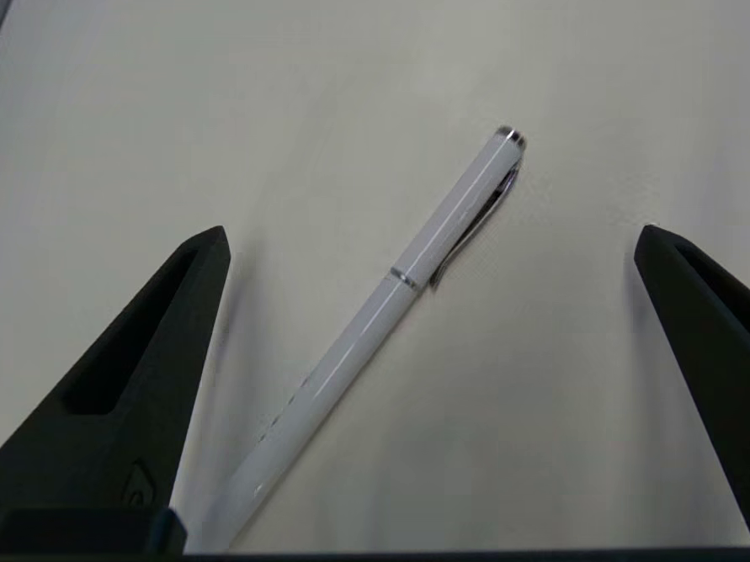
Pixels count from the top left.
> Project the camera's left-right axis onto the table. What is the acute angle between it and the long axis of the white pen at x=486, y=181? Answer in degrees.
52°.
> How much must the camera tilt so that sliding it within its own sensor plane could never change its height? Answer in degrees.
12°.
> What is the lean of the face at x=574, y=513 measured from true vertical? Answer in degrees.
90°.
